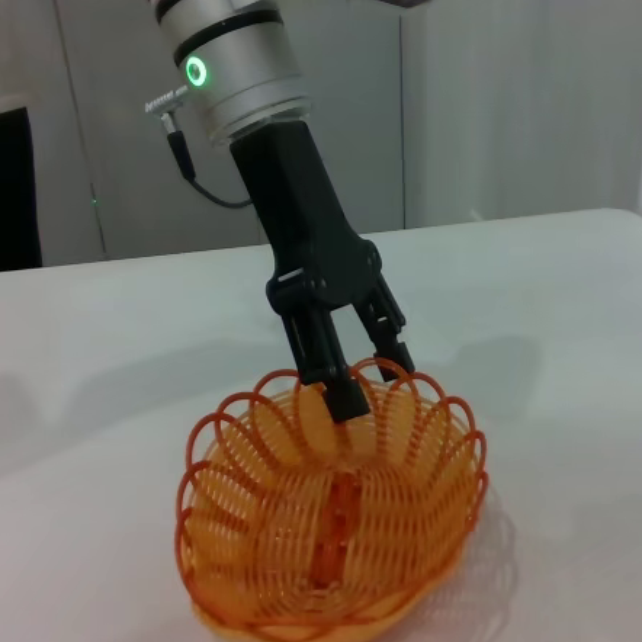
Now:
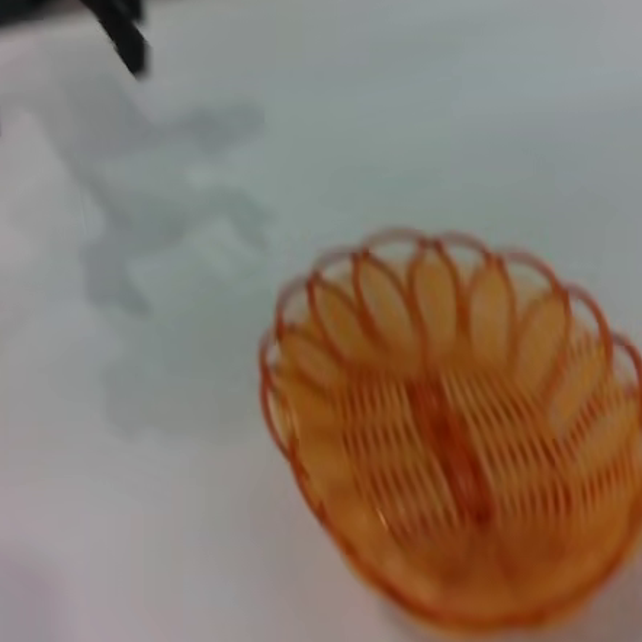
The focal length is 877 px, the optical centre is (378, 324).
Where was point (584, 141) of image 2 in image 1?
[626, 438]
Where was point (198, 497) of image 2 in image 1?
out of view
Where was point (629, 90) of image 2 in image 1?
out of view
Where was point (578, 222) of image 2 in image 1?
[618, 524]
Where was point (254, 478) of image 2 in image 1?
out of view
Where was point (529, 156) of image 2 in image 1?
[568, 445]
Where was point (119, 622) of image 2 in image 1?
out of view
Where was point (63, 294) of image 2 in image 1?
[60, 535]
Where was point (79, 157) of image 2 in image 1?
[111, 394]
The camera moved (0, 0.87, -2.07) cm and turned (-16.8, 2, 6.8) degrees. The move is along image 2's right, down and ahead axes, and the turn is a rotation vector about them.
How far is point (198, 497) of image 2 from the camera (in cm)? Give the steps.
Match in image 1: out of view, so can't triangulate
Estimated depth ≈ 36.3 cm
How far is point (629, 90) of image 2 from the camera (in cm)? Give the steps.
Match in image 1: out of view, so can't triangulate
Estimated depth ≈ 57.8 cm
